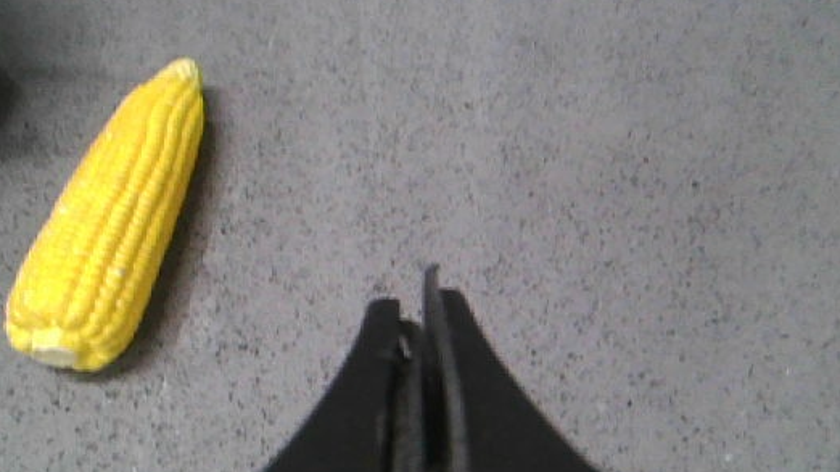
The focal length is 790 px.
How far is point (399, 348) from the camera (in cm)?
9.5
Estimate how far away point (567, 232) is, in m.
0.378
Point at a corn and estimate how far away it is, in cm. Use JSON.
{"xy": [78, 302], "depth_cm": 30.3}
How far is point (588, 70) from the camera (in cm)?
46.9
